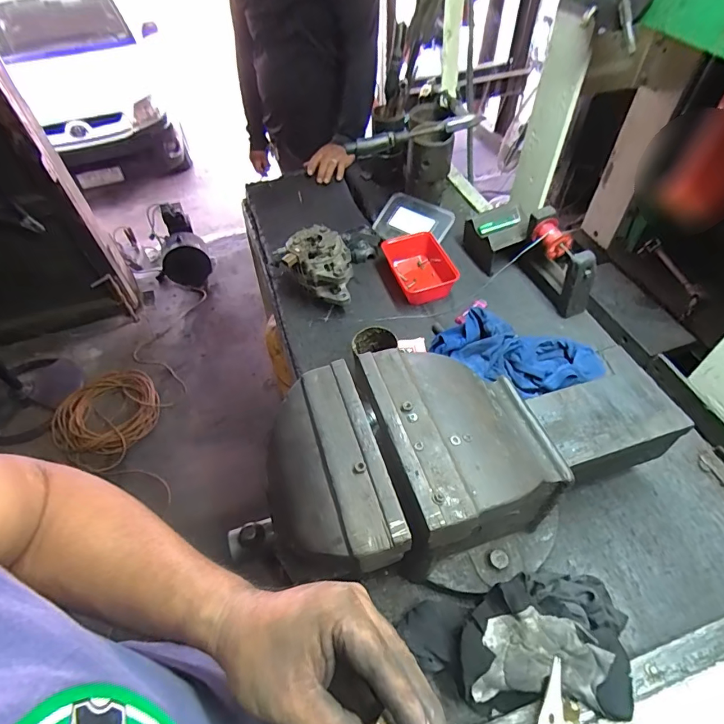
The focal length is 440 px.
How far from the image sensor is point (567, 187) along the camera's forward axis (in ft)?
7.75

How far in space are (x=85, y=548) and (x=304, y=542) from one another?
0.17 metres

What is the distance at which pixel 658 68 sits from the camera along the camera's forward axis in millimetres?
1025

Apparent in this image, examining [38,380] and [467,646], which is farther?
[38,380]

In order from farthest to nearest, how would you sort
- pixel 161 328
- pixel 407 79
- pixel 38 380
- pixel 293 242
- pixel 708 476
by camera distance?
pixel 161 328 → pixel 38 380 → pixel 407 79 → pixel 293 242 → pixel 708 476

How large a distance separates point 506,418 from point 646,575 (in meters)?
0.31

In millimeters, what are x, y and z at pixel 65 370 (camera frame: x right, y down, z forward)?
(-1170, 32, 1735)

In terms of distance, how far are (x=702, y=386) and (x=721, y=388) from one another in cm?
3.2

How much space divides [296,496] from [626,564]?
0.47m

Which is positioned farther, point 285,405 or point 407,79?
point 407,79

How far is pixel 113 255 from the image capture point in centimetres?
184.1

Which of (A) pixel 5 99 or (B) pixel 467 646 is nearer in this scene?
(B) pixel 467 646

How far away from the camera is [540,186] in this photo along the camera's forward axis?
1092 mm

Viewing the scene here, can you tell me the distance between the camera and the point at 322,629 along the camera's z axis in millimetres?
271

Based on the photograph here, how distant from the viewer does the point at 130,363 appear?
6.133 feet

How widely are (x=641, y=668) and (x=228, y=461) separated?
146.6cm

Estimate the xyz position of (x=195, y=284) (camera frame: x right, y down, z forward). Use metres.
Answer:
(-0.811, -0.377, 2.137)

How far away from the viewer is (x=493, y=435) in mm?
442

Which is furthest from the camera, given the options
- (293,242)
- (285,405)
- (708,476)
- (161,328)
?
(161,328)

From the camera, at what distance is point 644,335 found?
1047 millimetres

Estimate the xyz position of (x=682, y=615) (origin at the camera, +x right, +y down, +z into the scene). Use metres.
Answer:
(0.398, 0.315, 0.546)

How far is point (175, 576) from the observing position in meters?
0.32

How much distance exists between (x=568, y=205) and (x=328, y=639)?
2.70 metres
